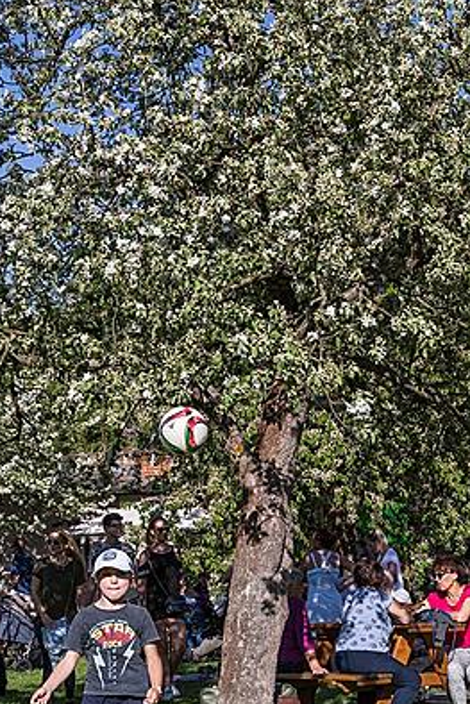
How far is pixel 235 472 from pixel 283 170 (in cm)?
330

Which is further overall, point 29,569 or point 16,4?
point 29,569

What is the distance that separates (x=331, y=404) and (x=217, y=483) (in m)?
8.34

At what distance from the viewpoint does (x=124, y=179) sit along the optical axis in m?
11.6

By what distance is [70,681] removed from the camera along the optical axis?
47.9 ft

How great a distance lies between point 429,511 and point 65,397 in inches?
217

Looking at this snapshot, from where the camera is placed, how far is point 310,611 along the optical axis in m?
15.7

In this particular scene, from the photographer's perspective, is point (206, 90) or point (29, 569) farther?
point (29, 569)

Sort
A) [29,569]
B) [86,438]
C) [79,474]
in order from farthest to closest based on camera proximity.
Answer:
1. [79,474]
2. [29,569]
3. [86,438]

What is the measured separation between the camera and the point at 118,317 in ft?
37.0

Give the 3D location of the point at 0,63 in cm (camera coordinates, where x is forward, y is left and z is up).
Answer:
(1465, 243, 299)

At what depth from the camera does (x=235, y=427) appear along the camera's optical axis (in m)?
12.5

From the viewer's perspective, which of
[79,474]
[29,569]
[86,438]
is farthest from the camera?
[79,474]

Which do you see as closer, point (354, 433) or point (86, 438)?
point (354, 433)

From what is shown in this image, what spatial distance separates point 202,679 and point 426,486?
4970mm

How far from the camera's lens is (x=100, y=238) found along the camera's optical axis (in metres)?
11.2

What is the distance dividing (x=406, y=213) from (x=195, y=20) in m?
2.72

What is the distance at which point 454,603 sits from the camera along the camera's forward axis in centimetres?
1340

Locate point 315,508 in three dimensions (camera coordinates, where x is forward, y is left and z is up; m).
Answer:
(22.09, -1.25, -2.43)

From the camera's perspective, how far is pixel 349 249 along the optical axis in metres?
10.5

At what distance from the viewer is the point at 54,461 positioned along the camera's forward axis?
21.2 metres

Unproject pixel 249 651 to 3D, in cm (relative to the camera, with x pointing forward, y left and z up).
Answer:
(1151, -12, -242)

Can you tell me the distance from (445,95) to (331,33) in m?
1.10
